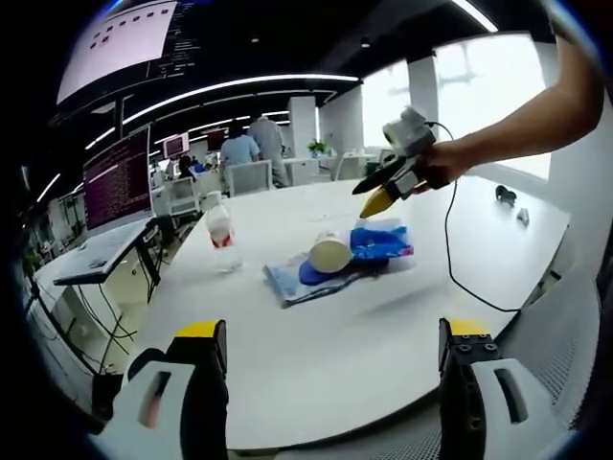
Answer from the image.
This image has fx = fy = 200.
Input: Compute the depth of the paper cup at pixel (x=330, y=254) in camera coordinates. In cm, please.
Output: approx. 37.3 cm
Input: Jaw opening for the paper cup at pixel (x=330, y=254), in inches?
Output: approx. 3.0 in
